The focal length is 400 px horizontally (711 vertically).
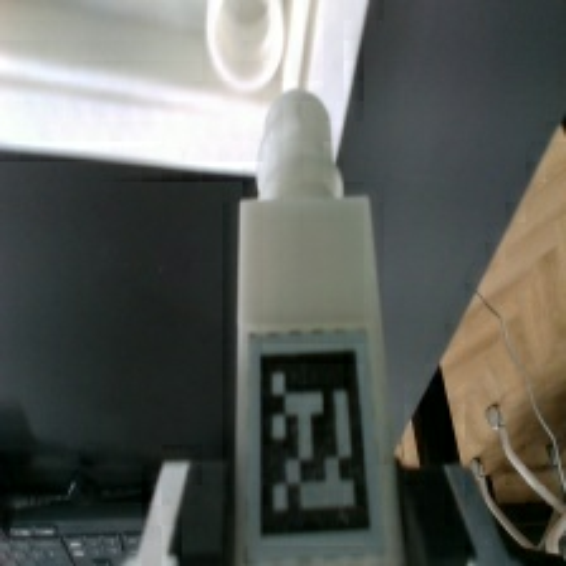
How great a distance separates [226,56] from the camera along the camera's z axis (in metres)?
0.175

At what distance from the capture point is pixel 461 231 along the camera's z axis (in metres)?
0.284

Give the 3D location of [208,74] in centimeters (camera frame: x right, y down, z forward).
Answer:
(-3.6, -5.3, 18.5)

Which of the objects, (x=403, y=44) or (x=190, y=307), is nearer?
(x=403, y=44)

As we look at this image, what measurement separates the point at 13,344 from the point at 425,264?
0.308 m

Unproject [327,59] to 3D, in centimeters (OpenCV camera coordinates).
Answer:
(1.8, -5.5, 17.8)

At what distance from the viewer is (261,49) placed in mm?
176

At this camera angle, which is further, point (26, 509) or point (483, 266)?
point (26, 509)

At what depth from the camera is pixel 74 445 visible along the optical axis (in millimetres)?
375

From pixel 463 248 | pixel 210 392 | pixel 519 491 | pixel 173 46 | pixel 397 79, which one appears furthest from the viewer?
pixel 519 491

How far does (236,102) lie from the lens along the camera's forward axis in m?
0.187

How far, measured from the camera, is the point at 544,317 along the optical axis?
173.5 cm

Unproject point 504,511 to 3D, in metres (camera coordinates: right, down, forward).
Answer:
(1.263, 0.764, 2.332)

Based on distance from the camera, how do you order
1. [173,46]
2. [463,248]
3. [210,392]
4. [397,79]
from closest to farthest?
1. [173,46]
2. [397,79]
3. [463,248]
4. [210,392]

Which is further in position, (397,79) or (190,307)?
(190,307)

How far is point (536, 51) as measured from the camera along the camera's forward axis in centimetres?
22.1

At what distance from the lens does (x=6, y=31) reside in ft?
0.575

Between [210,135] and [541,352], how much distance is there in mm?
2075

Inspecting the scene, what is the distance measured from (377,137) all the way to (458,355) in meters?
1.696

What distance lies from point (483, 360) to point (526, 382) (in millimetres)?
341

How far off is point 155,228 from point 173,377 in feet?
0.343

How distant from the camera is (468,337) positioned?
1.709m

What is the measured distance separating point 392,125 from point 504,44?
0.062 meters
